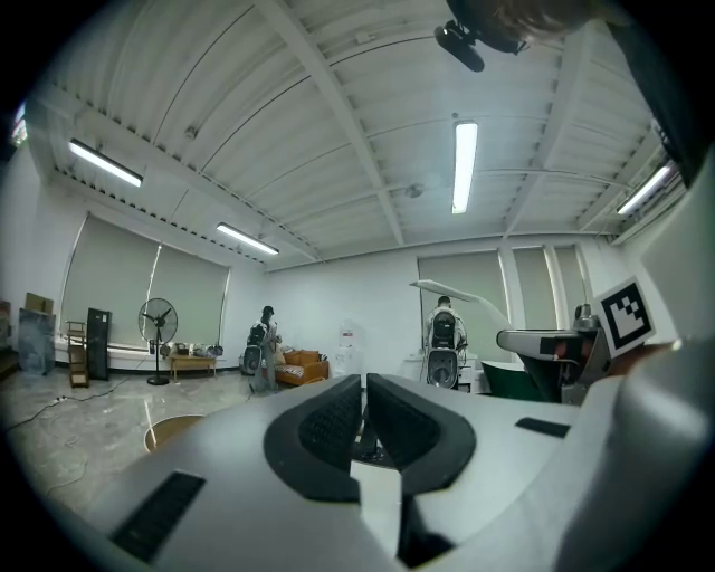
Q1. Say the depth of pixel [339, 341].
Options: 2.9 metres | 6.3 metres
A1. 2.9 metres

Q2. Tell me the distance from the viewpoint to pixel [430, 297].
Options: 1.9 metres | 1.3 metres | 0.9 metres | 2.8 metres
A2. 2.8 metres

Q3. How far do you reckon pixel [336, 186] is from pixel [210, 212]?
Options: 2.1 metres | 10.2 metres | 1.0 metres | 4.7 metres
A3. 2.1 metres

